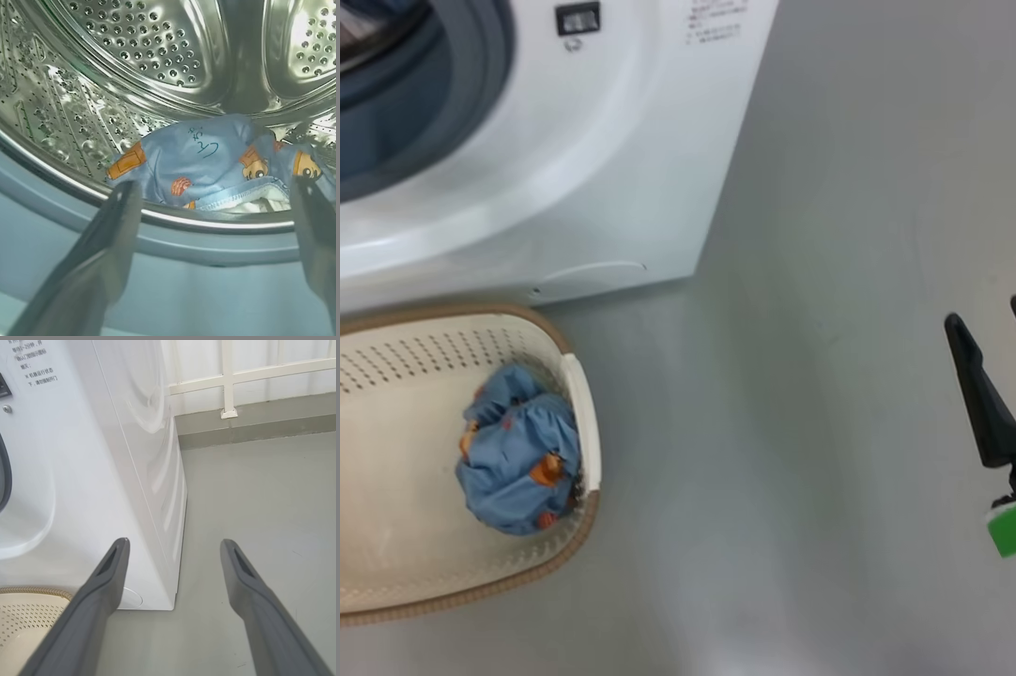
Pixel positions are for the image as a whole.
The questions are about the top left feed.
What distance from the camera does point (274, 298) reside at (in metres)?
0.20

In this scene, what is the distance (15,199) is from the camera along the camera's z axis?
0.21 meters

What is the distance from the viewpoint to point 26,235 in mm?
199

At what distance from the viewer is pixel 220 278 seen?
0.683 ft

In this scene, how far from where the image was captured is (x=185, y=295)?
0.20 metres

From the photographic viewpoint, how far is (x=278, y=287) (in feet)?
0.66

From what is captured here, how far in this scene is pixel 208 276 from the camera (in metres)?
0.21
